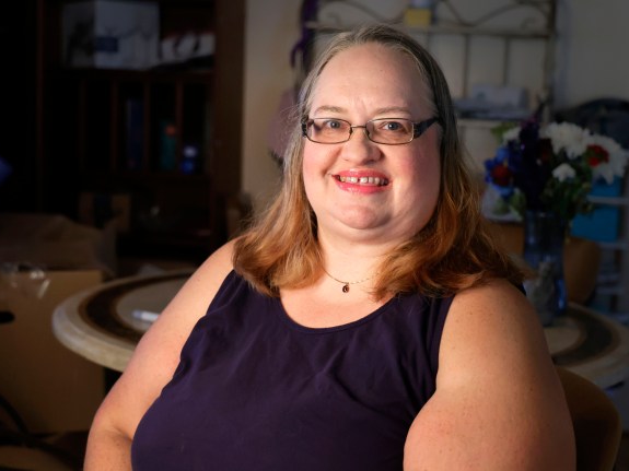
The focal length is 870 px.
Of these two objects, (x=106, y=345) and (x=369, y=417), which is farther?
(x=106, y=345)

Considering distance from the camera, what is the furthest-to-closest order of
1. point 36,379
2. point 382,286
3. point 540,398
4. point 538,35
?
point 538,35 → point 36,379 → point 382,286 → point 540,398

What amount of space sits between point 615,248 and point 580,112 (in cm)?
60

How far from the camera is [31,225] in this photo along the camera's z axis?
9.37 ft

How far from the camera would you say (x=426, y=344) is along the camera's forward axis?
112 cm

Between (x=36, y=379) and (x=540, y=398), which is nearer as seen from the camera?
(x=540, y=398)

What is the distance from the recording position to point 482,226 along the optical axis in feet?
4.15

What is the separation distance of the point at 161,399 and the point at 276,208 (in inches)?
15.4

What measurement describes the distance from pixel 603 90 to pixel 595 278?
5.08 feet

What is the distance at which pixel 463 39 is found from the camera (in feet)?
12.6

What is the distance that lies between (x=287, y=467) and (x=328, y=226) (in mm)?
366

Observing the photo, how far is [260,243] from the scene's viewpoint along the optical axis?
1.42 metres

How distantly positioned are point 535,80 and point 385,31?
2.71 meters

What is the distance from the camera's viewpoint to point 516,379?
1.00 m

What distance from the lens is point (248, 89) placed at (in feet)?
13.1

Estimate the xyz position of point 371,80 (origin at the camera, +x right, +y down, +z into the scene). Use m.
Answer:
(0.08, -0.22, 1.21)

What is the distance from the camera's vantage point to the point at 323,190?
4.13 ft

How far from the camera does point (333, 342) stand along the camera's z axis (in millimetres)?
1179

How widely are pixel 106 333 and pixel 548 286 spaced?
961 mm

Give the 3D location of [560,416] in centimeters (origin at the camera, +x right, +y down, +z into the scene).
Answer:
(28, 21, 100)

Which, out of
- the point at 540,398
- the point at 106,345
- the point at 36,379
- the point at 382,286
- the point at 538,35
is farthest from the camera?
the point at 538,35

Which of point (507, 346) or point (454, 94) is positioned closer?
point (507, 346)

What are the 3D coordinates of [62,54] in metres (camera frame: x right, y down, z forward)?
(-1.10, -0.79, 3.79)
